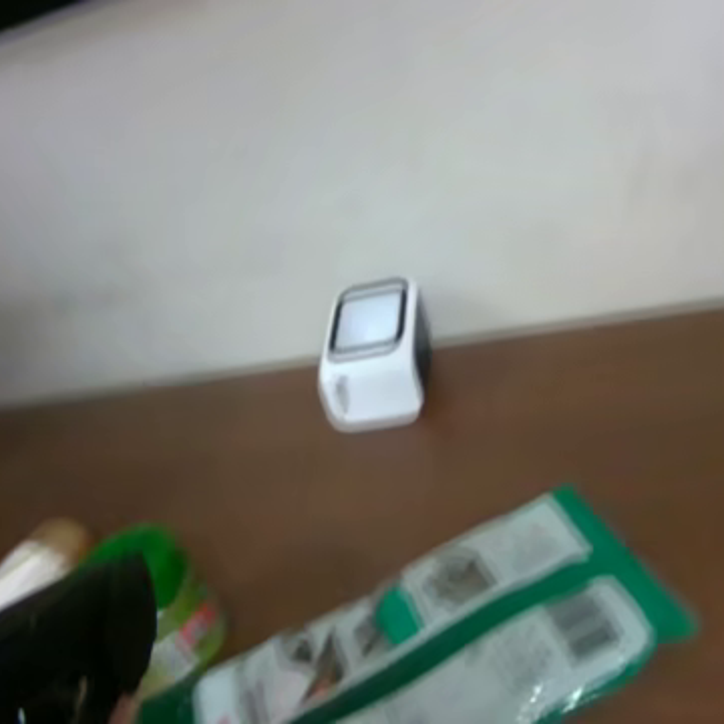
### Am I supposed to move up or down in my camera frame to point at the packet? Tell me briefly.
Move down in the image.

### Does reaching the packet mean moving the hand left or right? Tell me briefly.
I'd say right.

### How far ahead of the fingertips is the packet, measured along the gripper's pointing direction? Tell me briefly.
0.194 m in the pointing direction.

